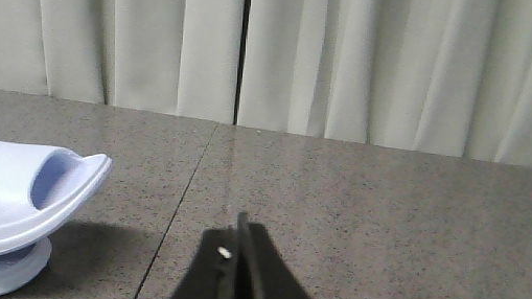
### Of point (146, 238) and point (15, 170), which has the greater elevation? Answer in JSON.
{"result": "point (15, 170)"}

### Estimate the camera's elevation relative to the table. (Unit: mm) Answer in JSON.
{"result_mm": 281}

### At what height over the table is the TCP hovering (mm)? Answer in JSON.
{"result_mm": 208}

